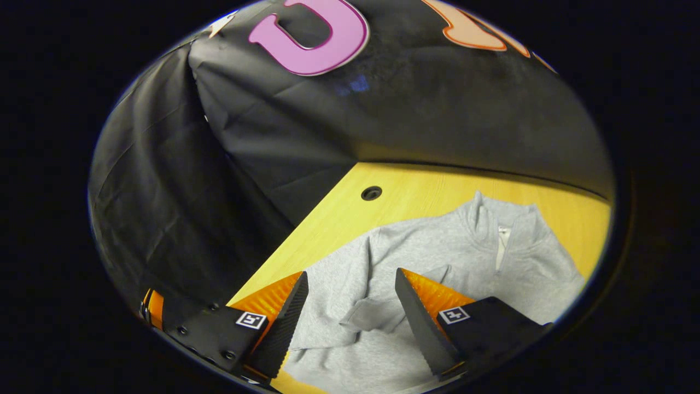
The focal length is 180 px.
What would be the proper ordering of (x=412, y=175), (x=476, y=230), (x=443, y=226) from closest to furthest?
(x=476, y=230) < (x=443, y=226) < (x=412, y=175)

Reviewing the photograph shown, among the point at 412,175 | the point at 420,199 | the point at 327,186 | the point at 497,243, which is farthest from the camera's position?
the point at 327,186

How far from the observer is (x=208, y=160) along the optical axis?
0.535 m

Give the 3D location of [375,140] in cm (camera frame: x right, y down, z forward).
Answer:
(6.4, -17.7, 42.0)

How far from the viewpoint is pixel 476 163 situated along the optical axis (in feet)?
1.034

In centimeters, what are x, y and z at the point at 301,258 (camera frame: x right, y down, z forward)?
(-11.1, 14.4, 36.6)

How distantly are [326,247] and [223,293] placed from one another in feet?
2.186

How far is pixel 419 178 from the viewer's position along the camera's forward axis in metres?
0.419

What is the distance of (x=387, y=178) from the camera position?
1.552 ft

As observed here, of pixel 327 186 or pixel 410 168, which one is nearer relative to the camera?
pixel 410 168

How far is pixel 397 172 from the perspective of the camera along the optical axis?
47.5 cm

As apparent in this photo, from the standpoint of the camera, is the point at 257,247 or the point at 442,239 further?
the point at 257,247

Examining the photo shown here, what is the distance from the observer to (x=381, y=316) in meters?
0.178

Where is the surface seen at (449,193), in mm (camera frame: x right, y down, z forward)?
(218, -19, 343)

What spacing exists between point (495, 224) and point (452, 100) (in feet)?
0.868

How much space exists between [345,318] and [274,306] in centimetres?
14.5

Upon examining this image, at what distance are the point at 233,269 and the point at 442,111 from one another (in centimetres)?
103.2

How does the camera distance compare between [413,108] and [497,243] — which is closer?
[497,243]

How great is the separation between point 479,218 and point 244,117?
745mm

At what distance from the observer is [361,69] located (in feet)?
0.847

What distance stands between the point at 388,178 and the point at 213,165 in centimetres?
70.0

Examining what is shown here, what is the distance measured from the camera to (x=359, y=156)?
521 millimetres

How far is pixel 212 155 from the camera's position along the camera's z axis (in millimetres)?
551
